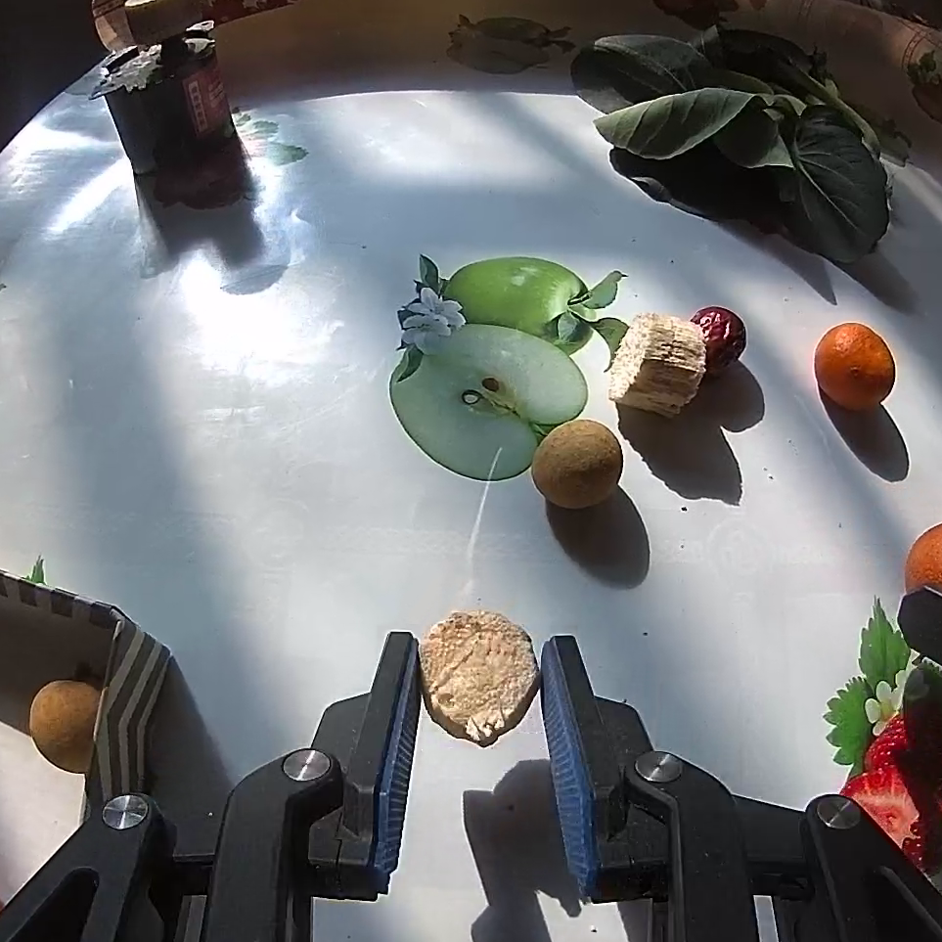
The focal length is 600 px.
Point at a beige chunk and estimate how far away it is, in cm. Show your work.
Position in the image: (476, 656)
Opposite edges: (478, 611), (478, 743)
Span in pixels = 743 − 611 = 132 px
Physical span ≈ 2.6 cm
Depth = focal length × physical span ÷ span in pixels = 600 × 2.6 ÷ 132 = 11.8 cm
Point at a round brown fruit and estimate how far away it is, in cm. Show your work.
Position in the image: (574, 471)
Opposite edges: (536, 485), (620, 443)
Span in pixels = √((620 − 536)² + (485 − 443)²) = 94 px
Physical span ≈ 2.5 cm
Depth = focal length × physical span ÷ span in pixels = 600 × 2.5 ÷ 94 = 16.0 cm
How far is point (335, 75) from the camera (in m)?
0.268
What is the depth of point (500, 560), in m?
0.165
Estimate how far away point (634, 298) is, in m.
0.204
